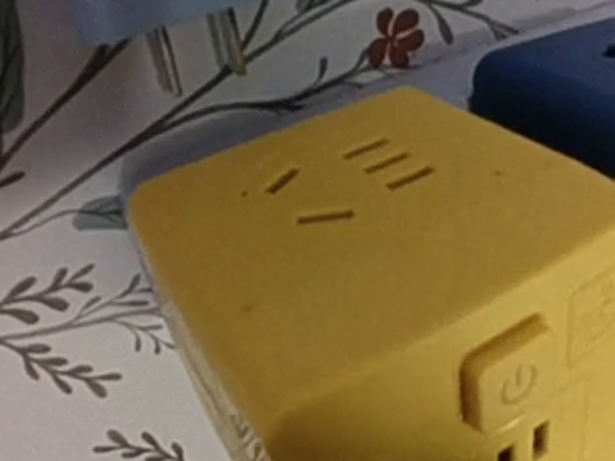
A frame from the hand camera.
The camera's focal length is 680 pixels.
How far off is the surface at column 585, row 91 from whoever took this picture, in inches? 4.3 inches, roughly.
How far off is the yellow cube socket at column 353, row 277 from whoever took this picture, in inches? 3.2 inches, roughly.
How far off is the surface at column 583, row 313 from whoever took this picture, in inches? 3.1 inches, roughly.
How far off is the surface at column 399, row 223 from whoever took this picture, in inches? 3.4 inches, roughly.
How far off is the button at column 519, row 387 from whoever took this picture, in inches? 3.1 inches, roughly.
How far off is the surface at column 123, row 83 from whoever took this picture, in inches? 5.1 inches, roughly.
